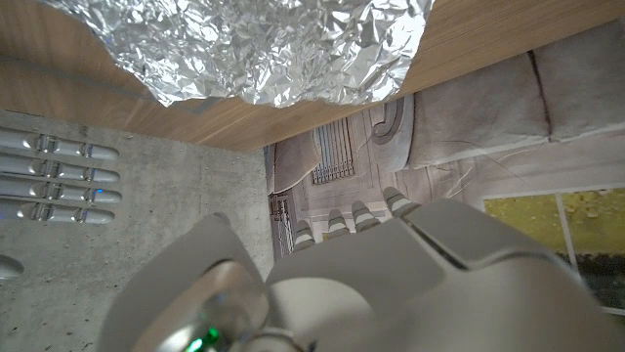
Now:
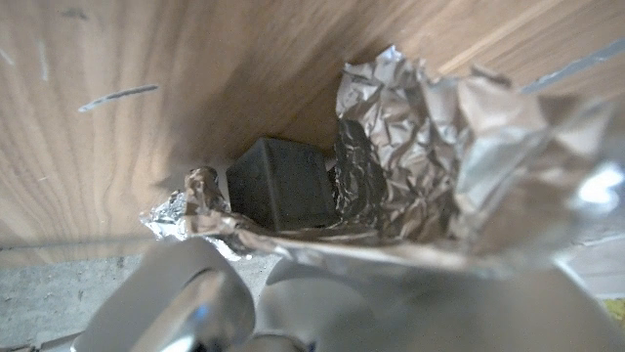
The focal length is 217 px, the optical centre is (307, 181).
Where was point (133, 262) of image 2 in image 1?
[99, 132]
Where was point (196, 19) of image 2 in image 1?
out of view
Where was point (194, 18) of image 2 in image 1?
out of view
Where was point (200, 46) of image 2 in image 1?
out of view
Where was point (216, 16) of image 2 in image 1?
out of view
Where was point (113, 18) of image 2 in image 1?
out of view
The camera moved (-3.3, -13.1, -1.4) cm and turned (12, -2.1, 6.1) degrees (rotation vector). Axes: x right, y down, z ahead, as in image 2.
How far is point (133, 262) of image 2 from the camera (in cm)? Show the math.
Match in image 1: (99, 132)
Lens distortion: small, but non-square pixels can throw off triangulation
Depth by eye ≈ 54.9 cm
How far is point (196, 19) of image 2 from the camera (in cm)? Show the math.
Match in image 1: out of view, so can't triangulate
Depth by eye ≈ 6.2 cm
